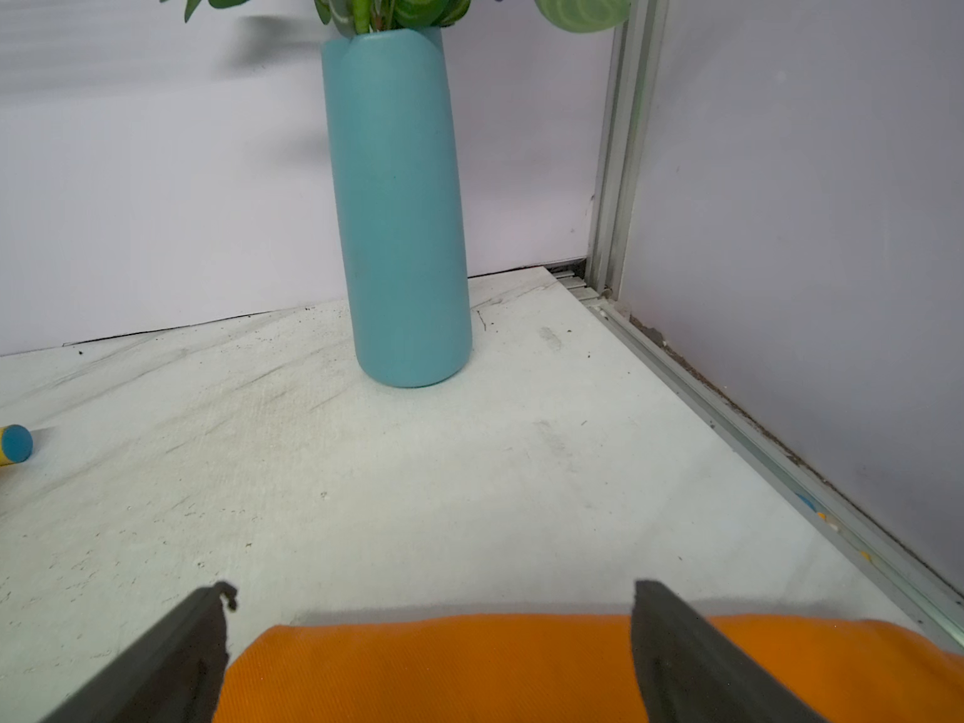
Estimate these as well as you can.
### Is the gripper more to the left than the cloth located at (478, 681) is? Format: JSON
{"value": true}

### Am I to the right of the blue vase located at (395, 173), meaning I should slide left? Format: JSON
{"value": true}

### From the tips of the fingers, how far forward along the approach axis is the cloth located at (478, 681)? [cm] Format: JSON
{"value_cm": 2.8}

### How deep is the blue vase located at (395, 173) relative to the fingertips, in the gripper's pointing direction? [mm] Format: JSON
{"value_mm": 234}

